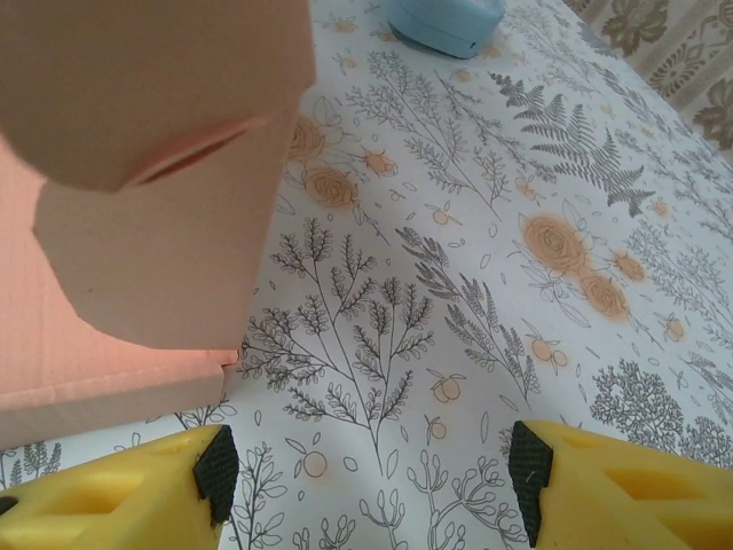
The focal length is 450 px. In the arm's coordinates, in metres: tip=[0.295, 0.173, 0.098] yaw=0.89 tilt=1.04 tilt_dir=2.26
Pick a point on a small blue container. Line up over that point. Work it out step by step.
Small blue container: at (454, 28)
Spot straight below the gripper: (296, 495)
Error right in the picture ≈ 0.084 m
Error up in the picture ≈ 0.303 m
Picture right, in the arm's axes = (cos(yaw), sin(yaw)) = (cos(0.89), sin(0.89)) = (0.629, 0.777)
Picture up, in the arm's axes = (-sin(yaw), cos(yaw)) = (-0.777, 0.629)
Move = error right · picture right + error up · picture up = 0.084 · (0.629, 0.777) + 0.303 · (-0.777, 0.629) = (-0.183, 0.256) m
New position = tip + move = (0.295, 0.173) + (-0.183, 0.256) = (0.112, 0.429) m
Distance to move = √((-0.183)² + 0.256²) = 0.315 m
Lined up before the move (within 0.02 m)? 0.315 ≥ 0.02, so no
